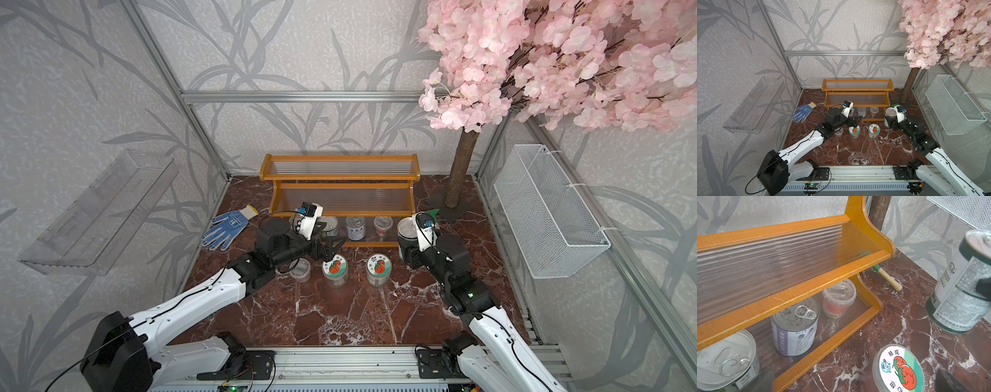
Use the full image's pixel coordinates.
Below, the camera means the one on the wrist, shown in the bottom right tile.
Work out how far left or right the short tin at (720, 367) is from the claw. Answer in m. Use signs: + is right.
-0.163

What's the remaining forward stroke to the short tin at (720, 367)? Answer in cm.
7.7

